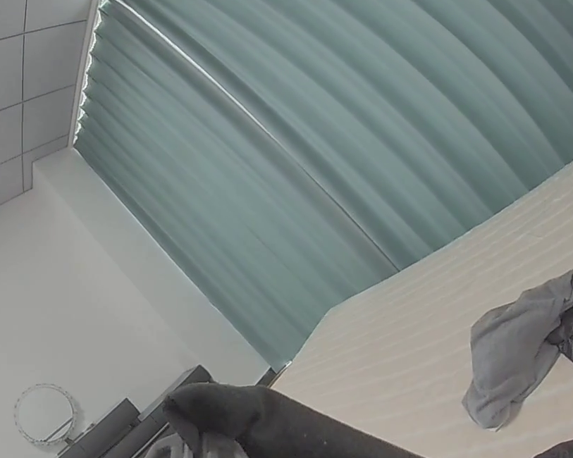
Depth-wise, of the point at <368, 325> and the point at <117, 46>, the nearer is the point at <368, 325>.
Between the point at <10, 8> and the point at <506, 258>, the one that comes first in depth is the point at <506, 258>.
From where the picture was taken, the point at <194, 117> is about 2.26 meters away.
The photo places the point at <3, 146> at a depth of 2.33 meters.
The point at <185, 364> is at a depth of 2.91 meters.
